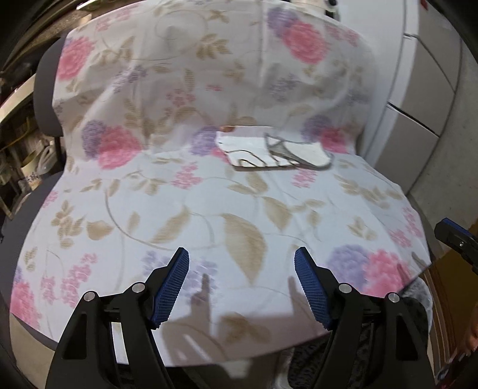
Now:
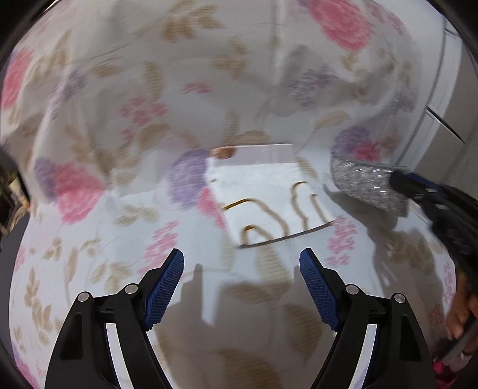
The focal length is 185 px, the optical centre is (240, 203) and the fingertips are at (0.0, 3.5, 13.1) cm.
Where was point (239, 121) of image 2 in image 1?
[237, 109]
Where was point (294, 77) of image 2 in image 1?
[271, 83]
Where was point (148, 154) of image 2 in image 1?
[178, 126]
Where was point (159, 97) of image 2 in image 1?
[191, 91]
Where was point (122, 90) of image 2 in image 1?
[170, 83]
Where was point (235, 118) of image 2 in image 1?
[235, 108]
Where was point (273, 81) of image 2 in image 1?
[258, 85]
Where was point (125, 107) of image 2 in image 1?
[170, 93]
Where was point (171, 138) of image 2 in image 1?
[195, 116]
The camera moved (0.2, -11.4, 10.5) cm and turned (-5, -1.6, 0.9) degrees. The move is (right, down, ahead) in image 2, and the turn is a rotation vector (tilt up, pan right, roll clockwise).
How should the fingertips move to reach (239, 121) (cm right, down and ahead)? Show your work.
Same point in image 1: (237, 109)
Lens distortion: too large to triangulate
Estimated depth ≈ 21.0 cm
Right of the camera ≈ -0.2 cm
Down from the camera ≈ -10.1 cm
Offset = (right, down, depth) − fingertips = (-0.2, -10.1, 21.0) − (0.0, 3.5, 13.1) = (-0.2, -13.6, 7.9) cm
Would closing now pinch that exact spot? no
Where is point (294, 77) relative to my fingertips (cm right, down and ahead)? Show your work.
Same point in image 1: (271, 83)
Lens distortion: too large to triangulate
Estimated depth ≈ 17.4 cm
Right of the camera ≈ 6.3 cm
Down from the camera ≈ -15.0 cm
Offset = (right, down, depth) − fingertips = (6.3, -15.0, 17.4) − (0.0, 3.5, 13.1) = (6.3, -18.5, 4.3) cm
Would closing now pinch that exact spot? no
